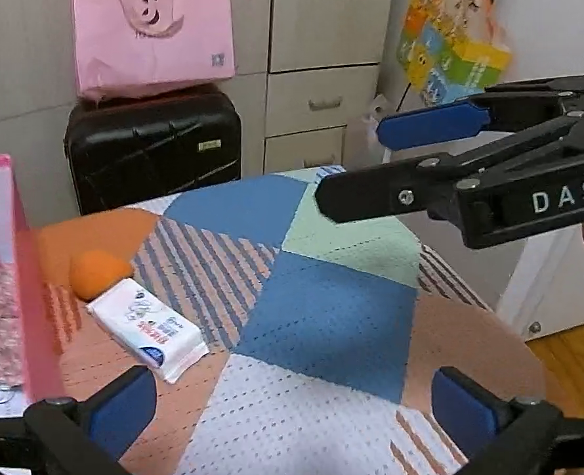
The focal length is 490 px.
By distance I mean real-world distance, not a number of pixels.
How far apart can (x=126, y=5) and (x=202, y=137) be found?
0.307m

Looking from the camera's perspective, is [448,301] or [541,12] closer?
[448,301]

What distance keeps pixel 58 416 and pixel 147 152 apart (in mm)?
868

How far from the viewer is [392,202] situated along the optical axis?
16.8 centimetres

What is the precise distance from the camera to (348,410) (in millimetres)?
308

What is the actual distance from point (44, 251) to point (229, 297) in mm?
178

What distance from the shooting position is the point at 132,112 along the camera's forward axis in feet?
2.959

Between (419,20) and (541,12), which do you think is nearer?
(541,12)

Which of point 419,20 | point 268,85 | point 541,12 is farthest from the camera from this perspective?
point 268,85

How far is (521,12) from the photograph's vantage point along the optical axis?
803mm

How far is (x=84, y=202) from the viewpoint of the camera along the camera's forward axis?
0.914 meters

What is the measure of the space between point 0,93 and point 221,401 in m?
0.919

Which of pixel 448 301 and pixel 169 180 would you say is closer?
pixel 448 301

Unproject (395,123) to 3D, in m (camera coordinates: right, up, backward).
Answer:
(0.051, 0.056, -0.233)

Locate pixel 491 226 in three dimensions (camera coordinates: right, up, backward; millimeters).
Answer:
(56, 3, -130)

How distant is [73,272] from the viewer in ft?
1.128

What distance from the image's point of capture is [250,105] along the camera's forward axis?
1.203 metres

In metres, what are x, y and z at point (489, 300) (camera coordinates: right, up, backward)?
(0.456, -0.142, -1.060)

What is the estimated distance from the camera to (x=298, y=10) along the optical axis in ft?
3.590

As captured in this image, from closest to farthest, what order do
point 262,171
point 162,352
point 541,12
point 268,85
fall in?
1. point 162,352
2. point 541,12
3. point 268,85
4. point 262,171

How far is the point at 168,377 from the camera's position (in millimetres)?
309

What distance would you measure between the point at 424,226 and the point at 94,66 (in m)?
0.902

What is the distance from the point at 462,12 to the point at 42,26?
84.1 cm
